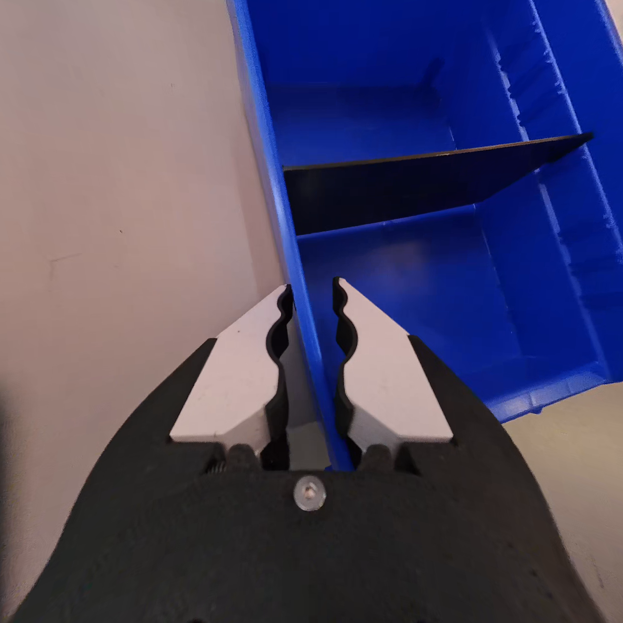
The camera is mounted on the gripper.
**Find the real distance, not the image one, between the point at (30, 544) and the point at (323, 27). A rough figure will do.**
My estimate is 36 cm.

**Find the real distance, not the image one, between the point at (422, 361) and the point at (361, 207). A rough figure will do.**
My estimate is 12 cm.

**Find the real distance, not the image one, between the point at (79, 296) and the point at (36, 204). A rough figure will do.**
My estimate is 7 cm.

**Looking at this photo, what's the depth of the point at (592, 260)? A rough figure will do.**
16 cm or so.

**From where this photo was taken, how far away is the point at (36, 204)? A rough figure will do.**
The depth is 17 cm.

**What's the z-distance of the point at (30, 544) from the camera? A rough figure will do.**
The camera is 14 cm from the point at (30, 544).

